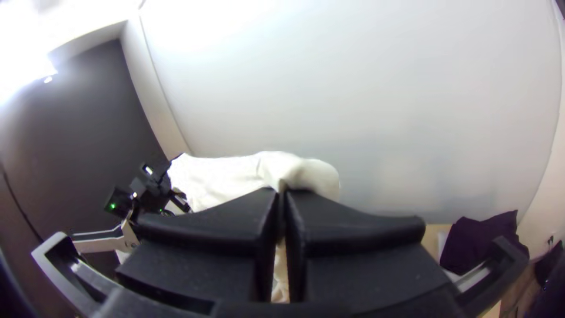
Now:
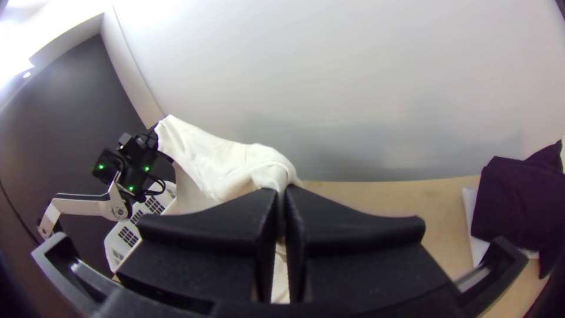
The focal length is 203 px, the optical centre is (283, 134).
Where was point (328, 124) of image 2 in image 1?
[344, 175]
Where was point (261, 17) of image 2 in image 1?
[305, 85]
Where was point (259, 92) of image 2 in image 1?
[290, 142]
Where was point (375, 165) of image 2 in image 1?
[375, 208]
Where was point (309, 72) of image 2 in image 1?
[337, 136]
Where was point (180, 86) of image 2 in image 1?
[208, 118]
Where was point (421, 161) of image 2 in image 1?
[411, 207]
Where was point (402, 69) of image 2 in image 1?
[409, 145]
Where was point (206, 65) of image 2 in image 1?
[242, 108]
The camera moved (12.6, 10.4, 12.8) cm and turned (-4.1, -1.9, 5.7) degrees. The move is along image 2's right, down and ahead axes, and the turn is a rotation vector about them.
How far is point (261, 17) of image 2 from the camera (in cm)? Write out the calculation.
In image 1: (305, 85)
Lens distortion: too large to triangulate
Estimated depth ≈ 46.5 cm
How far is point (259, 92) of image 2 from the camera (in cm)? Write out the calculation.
In image 1: (290, 142)
Lens distortion: small
Corrected for the turn = (290, 142) rotated by (4.1, 1.9, -5.7) degrees = (297, 126)
Shift in x = 297 − 259 = 38 px
Pixels from centre = 297 − 283 = 14 px
Depth = (focal length × move right − pixels from centre × move ahead) / shift = (203 × 12.6 − 14 × 12.8) / 38 = (2557.8 − 179.2) / 38 = 2378.6 / 38 = 62.6 cm
